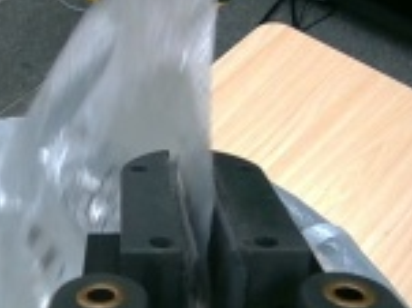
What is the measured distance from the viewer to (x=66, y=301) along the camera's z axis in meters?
0.068

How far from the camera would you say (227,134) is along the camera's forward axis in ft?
1.844

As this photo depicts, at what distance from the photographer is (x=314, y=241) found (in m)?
0.181

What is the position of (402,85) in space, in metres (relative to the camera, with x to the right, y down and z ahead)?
(0.189, -0.067, 0.604)

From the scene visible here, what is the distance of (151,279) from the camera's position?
7.9 cm

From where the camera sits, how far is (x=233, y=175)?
10.3 cm

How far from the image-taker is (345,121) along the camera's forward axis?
57.5cm

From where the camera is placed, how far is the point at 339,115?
1.900ft

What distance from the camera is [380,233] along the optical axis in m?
0.500

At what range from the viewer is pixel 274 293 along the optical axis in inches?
3.18

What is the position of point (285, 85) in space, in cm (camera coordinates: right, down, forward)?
(7.6, -6.8, 60.2)

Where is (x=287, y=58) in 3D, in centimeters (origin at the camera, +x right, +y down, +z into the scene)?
(8.2, -9.8, 62.5)
